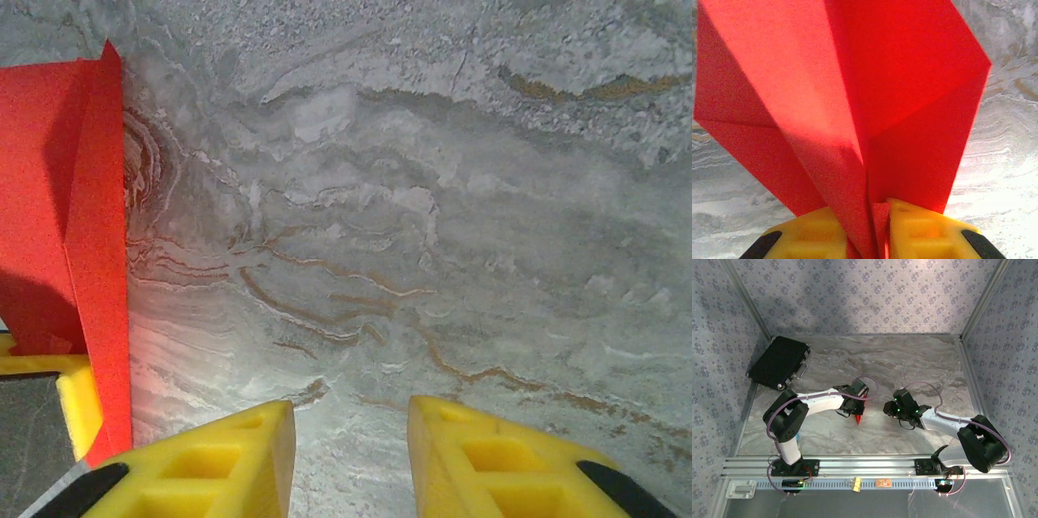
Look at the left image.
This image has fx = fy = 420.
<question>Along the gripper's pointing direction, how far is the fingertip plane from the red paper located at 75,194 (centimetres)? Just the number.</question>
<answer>9.8</answer>
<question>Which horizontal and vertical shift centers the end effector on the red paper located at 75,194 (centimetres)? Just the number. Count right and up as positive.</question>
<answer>(-11.2, 2.3)</answer>
